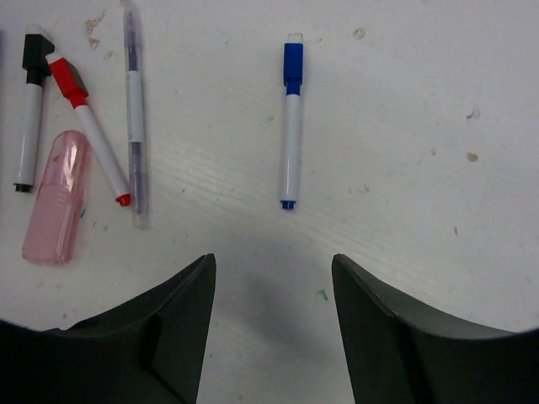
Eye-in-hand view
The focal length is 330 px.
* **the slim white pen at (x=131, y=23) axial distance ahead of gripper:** 15 centimetres.
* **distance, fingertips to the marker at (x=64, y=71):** 18 centimetres.
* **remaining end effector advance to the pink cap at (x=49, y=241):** 3 centimetres.
